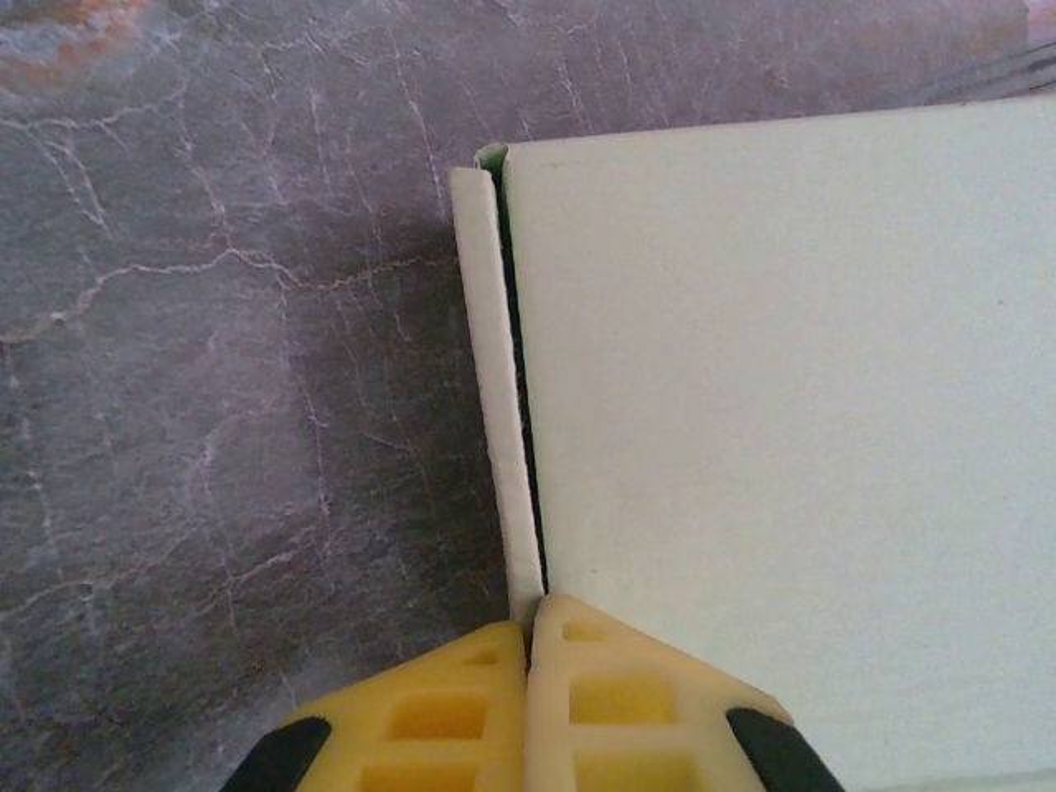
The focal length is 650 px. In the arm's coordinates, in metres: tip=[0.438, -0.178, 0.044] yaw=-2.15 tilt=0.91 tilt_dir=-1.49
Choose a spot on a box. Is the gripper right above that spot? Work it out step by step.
Box: pixel (764, 342)
Spot straight below the gripper: (411, 602)
Offset right in the image: about 0.025 m
Offset up in the image: about 0.042 m
Image right, in the arm's axes = (cos(yaw), sin(yaw)) = (cos(-2.15), sin(-2.15)) = (-0.547, -0.837)
Image up, in the arm's axes = (-sin(yaw), cos(yaw)) = (0.837, -0.547)
Move = offset right * image right + offset up * image up = 0.025 * (-0.547, -0.837) + 0.042 * (0.837, -0.547) = (0.021, -0.044) m
Goal = tip + move = (0.438, -0.178) + (0.021, -0.044) = (0.459, -0.222) m
Distance to move = sqrt(0.021^2 + (-0.044)^2) = 0.049 m
Lined up (within 0.02 m)? 0.049 >= 0.02, so no
